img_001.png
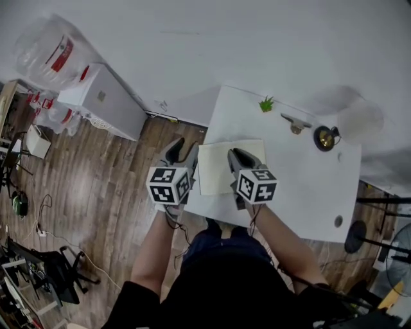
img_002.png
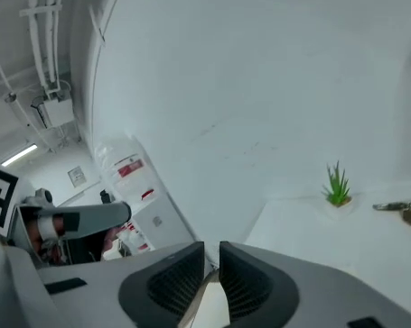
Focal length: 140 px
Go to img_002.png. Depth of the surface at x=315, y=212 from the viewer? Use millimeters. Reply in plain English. The surface at x=315, y=212 has a depth from the camera of 275 mm.
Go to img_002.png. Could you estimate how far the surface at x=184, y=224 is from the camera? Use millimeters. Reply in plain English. From the lens, the surface at x=184, y=224 is about 953 mm away.
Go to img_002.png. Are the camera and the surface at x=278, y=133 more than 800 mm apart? no
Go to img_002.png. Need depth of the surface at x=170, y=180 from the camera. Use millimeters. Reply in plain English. Along the camera's viewing axis, the surface at x=170, y=180 is 835 mm out.
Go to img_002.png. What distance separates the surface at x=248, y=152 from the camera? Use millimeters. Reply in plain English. The picture puts the surface at x=248, y=152 at a depth of 424 mm.
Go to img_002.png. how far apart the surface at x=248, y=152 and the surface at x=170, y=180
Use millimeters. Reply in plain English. The estimated distance from the surface at x=170, y=180 to the surface at x=248, y=152 is 564 mm.
